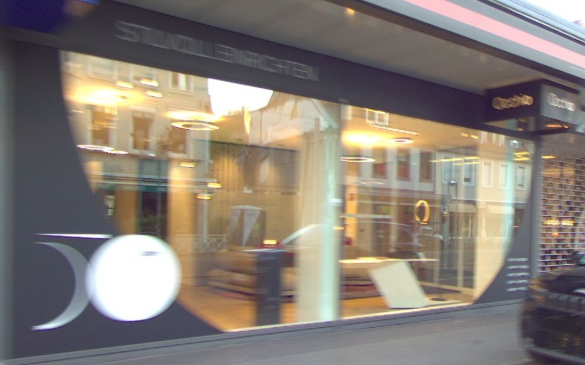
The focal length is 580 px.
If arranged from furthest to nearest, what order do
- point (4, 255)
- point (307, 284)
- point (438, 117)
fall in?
point (438, 117) > point (307, 284) > point (4, 255)

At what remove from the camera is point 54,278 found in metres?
5.61

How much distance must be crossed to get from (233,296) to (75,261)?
4955 mm

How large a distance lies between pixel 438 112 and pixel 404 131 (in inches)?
76.5

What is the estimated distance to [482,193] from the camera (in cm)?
1031

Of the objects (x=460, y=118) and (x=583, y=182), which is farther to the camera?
(x=583, y=182)

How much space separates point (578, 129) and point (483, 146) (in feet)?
5.39

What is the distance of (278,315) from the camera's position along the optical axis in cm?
765

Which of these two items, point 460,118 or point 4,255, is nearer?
point 4,255

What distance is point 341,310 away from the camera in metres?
9.11

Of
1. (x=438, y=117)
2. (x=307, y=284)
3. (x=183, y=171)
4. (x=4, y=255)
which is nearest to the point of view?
(x=4, y=255)

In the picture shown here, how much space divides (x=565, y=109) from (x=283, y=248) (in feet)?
14.6

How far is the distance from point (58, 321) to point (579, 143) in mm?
10107

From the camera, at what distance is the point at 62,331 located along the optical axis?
18.5 ft

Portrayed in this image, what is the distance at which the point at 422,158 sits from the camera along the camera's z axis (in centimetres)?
1491

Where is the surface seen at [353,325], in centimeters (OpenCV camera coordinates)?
(81, 182, 761)

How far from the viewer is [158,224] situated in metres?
16.4

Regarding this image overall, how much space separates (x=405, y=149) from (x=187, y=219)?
16.6 ft

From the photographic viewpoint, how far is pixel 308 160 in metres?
8.03

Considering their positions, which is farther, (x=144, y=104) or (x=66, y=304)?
(x=144, y=104)

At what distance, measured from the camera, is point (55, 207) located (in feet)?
18.6

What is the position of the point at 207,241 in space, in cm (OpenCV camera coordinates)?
(-172, 118, 1220)

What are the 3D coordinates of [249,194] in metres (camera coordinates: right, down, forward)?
(-0.92, 0.27, 12.92)
